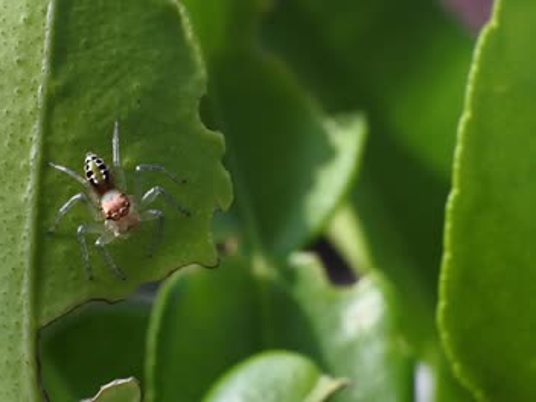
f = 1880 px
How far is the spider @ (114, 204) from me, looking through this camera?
0.169 m.
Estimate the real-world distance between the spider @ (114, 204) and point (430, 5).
0.084 m.
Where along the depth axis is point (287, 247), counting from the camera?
0.208 m.
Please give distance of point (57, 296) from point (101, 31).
0.023 m.
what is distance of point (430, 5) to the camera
0.240 m.
